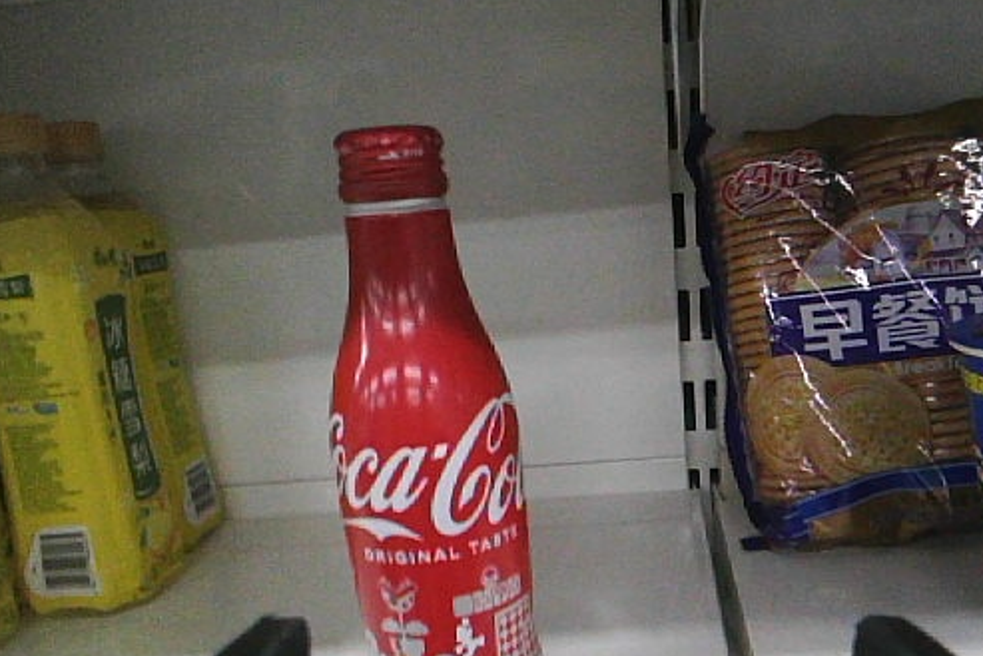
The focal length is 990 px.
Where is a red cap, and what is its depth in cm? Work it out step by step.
Location: (385, 162)
Endpoints: (339, 167), (440, 158)
Apparent size = sqrt((440 - 339)^2 + (167 - 158)^2) = 101 px
Physical size ≈ 2.5 cm
Depth = focal length * physical size / apparent size = 990 * 2.5 / 101 = 24.5 cm
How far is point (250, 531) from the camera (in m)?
0.54
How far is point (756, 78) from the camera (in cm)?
45.6
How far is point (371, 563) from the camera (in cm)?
26.6
